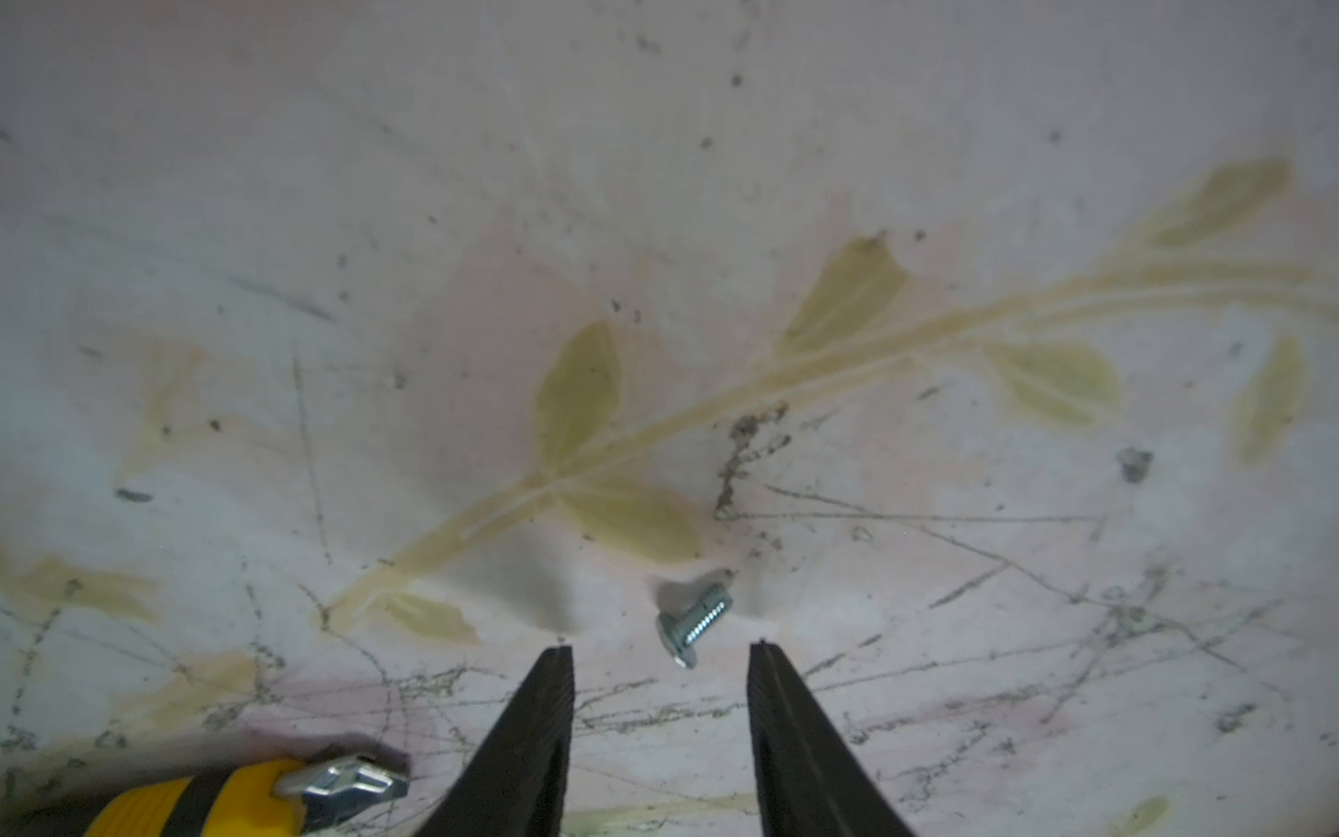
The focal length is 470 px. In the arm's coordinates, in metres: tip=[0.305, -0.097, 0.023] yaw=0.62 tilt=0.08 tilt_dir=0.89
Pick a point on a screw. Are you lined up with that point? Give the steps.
Screw: pixel (681, 629)
Where the gripper would land: (658, 635)
Gap right in the picture ≈ 0.005 m
Gap up in the picture ≈ 0.002 m
Picture right, in the arm's axes = (cos(yaw), sin(yaw)) = (cos(0.62), sin(0.62)) = (0.814, 0.581)
Picture up, in the arm's axes = (-sin(yaw), cos(yaw)) = (-0.581, 0.814)
Move = gap right · picture right + gap up · picture up = 0.005 · (0.814, 0.581) + 0.002 · (-0.581, 0.814) = (0.003, 0.005) m
Goal = tip + move = (0.305, -0.097) + (0.003, 0.005) = (0.308, -0.092) m
Distance to move = √(0.003² + 0.005²) = 0.006 m
Lined up (within 0.02 m)? 0.006 < 0.02, so yes
